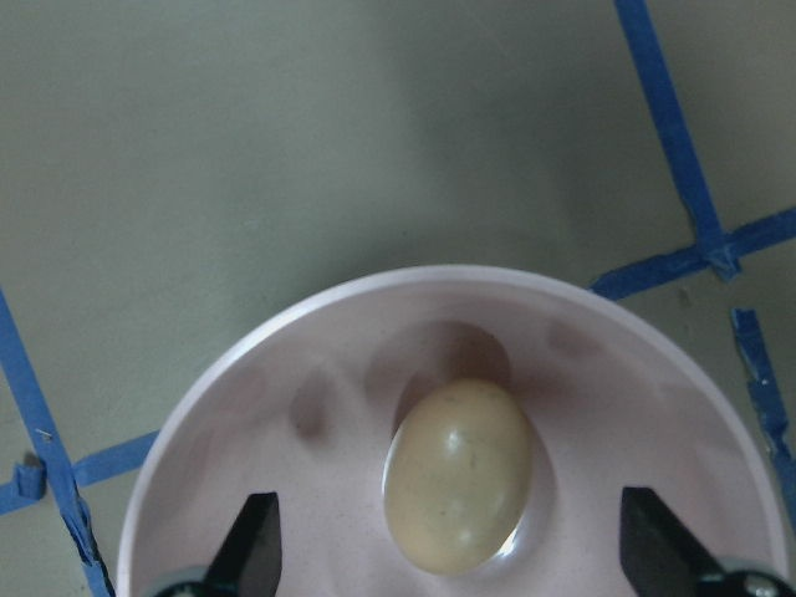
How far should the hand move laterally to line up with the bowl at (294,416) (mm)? From here, 46 millimetres left.
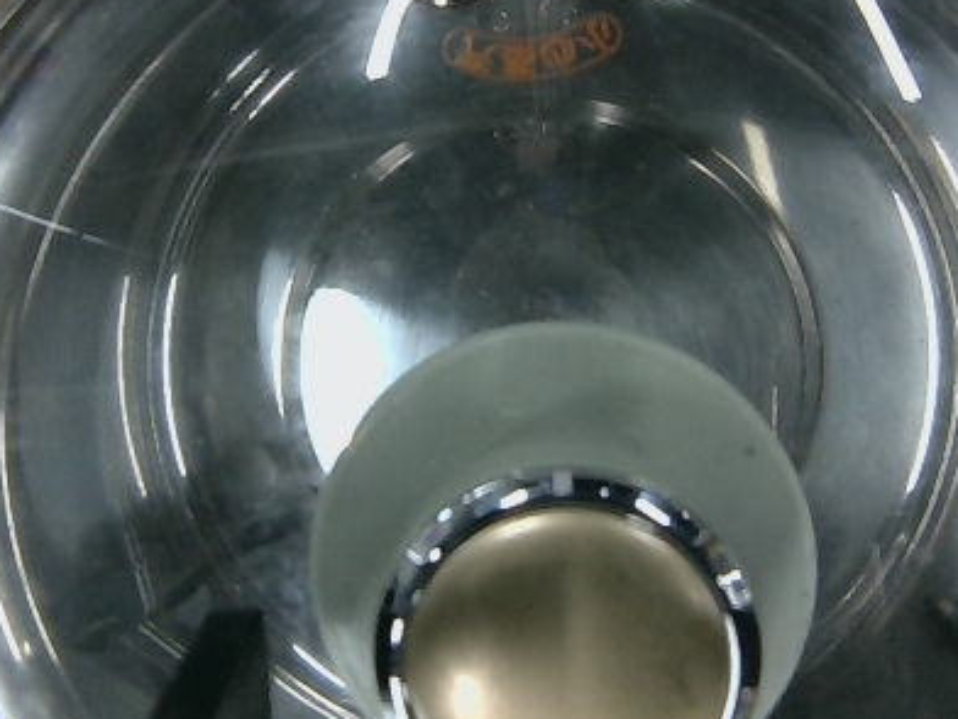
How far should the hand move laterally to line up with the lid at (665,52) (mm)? From here, 24 millimetres right.
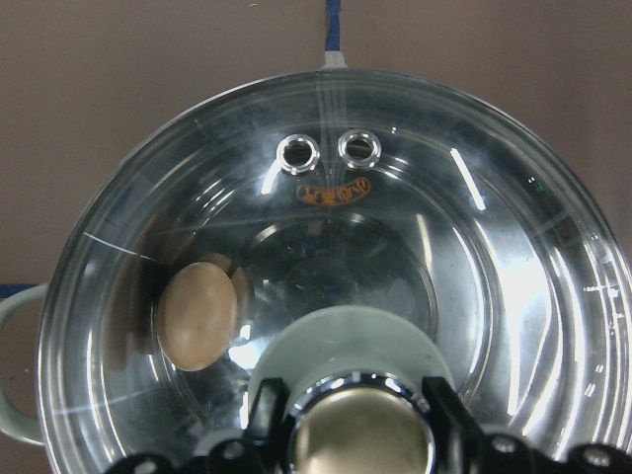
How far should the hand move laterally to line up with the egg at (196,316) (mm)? From here, 76 millimetres left.
